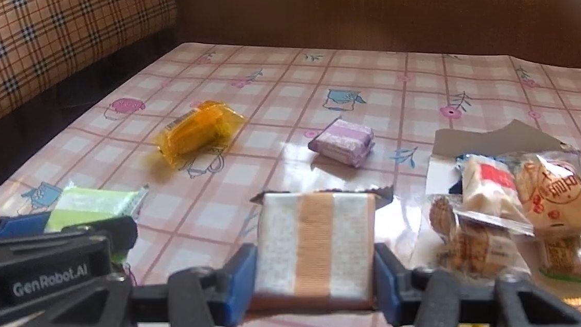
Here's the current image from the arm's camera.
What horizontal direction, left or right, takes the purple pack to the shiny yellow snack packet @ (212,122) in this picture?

Left

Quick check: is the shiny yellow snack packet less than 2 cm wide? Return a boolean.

False

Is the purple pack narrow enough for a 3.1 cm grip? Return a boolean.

False

